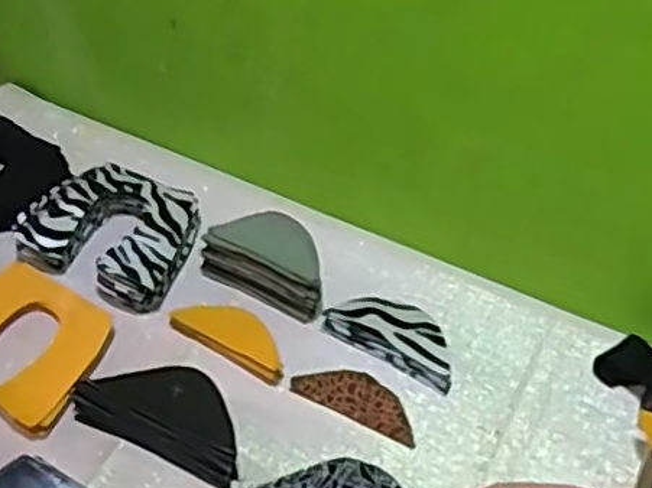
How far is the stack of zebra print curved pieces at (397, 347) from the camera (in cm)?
73.9
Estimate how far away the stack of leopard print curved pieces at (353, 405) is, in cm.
70.3
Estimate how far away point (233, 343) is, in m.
0.73
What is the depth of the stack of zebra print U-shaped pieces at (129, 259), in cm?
82.0
